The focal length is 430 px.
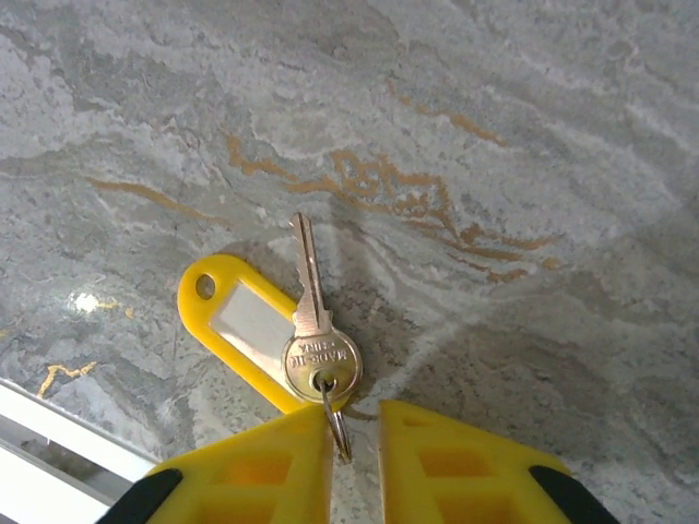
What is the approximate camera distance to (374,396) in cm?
9.7

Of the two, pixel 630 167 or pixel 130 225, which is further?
pixel 130 225

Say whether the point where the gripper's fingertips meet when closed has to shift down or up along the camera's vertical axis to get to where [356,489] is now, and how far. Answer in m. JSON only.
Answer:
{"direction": "down", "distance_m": 0.018}

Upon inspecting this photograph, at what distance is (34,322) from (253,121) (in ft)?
0.28

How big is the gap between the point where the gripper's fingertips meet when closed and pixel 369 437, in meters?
0.007

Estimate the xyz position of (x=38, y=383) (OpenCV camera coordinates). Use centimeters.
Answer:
(-8.8, 3.4, 11.8)

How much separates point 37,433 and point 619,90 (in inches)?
6.66

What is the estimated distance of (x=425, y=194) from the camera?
91mm

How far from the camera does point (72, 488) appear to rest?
0.393 feet

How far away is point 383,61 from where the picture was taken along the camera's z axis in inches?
3.58

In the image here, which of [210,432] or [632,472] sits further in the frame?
[210,432]

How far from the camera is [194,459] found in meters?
0.07

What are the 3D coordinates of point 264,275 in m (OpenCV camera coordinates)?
(-0.020, 0.003, 0.101)

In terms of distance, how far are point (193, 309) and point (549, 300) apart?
8.1 centimetres

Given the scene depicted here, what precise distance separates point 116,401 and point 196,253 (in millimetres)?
47

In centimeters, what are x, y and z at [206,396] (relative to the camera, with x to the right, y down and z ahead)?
(-3.6, 3.4, 10.6)

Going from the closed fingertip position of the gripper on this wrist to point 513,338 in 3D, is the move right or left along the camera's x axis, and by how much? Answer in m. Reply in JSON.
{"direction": "right", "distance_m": 0.033}

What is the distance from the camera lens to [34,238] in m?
0.12

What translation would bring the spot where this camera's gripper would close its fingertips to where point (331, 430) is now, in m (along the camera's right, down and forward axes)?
(-0.005, 0.001, -0.002)

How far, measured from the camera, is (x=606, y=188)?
8.3cm

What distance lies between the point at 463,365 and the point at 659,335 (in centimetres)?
3.8

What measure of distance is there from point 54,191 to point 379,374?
0.10 metres

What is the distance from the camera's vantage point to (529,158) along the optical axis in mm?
86

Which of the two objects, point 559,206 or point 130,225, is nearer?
point 559,206

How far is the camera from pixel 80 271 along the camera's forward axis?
4.43 inches
